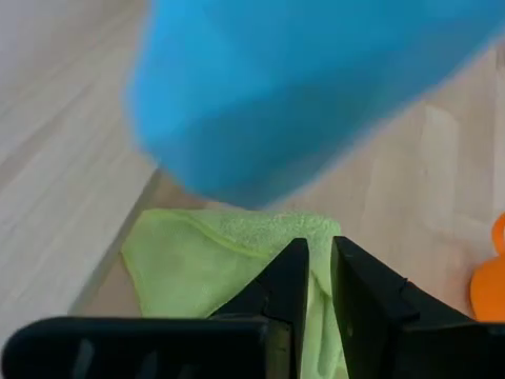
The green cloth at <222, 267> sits 7.0 in from the gripper's fingertips.
